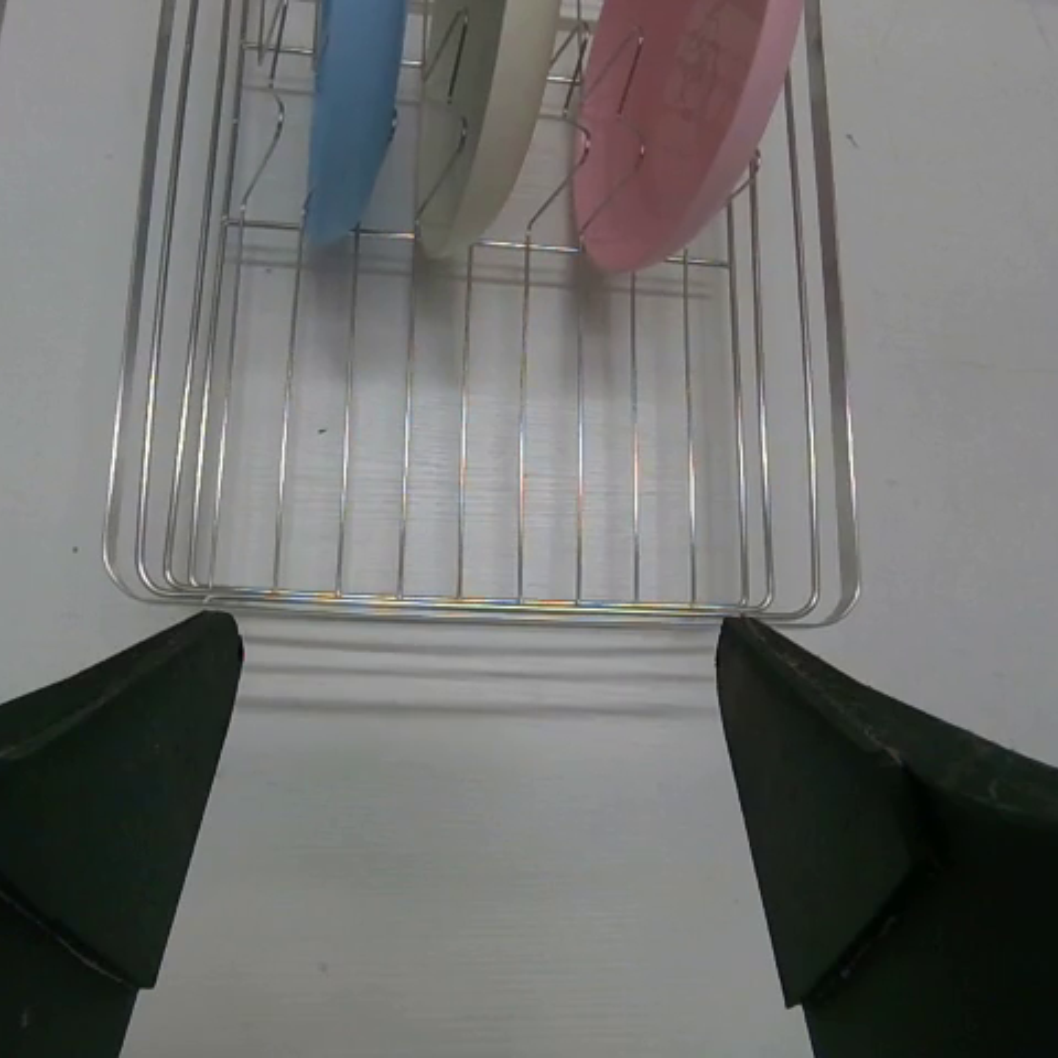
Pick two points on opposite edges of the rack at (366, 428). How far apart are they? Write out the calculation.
Real span: about 40.2 cm
Edges: (128, 311), (840, 311)
Span in pixels = 840 - 128 = 712 px
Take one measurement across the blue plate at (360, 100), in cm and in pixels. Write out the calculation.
Real span: about 3.2 cm
Edges: (314, 118), (393, 124)
Span in pixels = sqrt((393 - 314)^2 + (124 - 118)^2) = 79 px
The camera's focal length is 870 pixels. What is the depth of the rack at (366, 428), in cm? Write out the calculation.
Distance from the camera = focal length * real span / span in pixels = 870 * 40.2 / 712 = 49.1 cm
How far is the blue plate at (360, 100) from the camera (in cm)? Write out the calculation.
Distance from the camera = focal length * real span / span in pixels = 870 * 3.2 / 79 = 35.2 cm
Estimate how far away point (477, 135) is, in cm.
33.7
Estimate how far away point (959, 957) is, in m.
0.070
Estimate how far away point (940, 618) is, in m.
0.483
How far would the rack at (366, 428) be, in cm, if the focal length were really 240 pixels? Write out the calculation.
Distance from the camera = focal length * real span / span in pixels = 240 * 40.2 / 712 = 13.6 cm
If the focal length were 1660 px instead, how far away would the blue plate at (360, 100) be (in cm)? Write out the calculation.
Distance from the camera = focal length * real span / span in pixels = 1660 * 3.2 / 79 = 67.2 cm
